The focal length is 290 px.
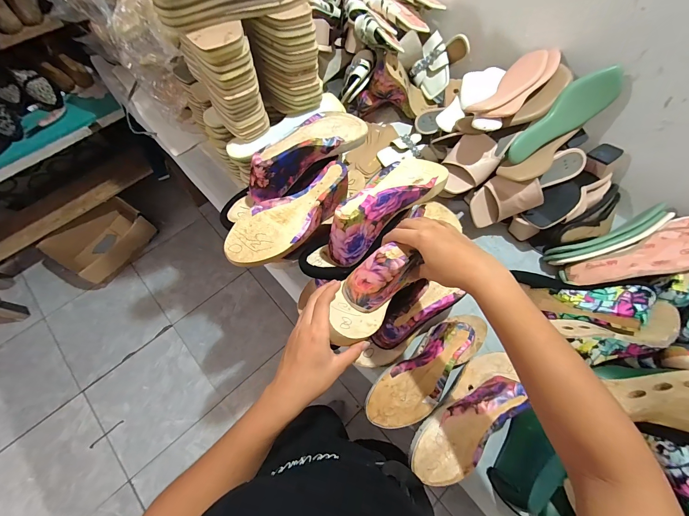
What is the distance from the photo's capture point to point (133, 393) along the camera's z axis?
1229 millimetres

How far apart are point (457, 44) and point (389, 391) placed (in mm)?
812

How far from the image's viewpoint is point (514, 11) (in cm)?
64.1

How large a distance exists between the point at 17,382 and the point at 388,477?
1722mm

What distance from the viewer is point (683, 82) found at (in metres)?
0.514

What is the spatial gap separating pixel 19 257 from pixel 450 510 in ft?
7.298

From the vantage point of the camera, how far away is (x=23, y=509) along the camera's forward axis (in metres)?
1.101

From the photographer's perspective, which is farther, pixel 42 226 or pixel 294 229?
pixel 42 226

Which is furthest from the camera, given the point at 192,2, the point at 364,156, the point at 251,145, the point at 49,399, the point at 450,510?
the point at 49,399

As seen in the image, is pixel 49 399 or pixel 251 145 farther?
pixel 49 399

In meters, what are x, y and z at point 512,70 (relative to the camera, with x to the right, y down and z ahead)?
(0.369, -0.412, 0.647)

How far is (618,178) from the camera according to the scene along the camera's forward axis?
26.51 inches

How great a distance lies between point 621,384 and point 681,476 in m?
0.118

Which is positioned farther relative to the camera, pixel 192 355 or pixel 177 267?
pixel 177 267

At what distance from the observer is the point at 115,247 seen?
4.280 ft

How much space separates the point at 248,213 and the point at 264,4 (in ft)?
1.002

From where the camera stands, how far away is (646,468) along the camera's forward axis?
0.747 feet

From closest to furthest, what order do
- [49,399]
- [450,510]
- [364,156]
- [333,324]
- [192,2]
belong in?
[333,324] < [192,2] < [364,156] < [450,510] < [49,399]

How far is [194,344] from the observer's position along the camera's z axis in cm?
130.6

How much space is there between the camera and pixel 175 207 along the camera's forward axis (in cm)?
151.1

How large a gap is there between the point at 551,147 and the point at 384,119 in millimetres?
420

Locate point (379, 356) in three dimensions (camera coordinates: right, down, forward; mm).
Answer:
(65, 179, 536)

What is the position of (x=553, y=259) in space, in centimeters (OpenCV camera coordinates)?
(44.0, 0.3, 62.2)
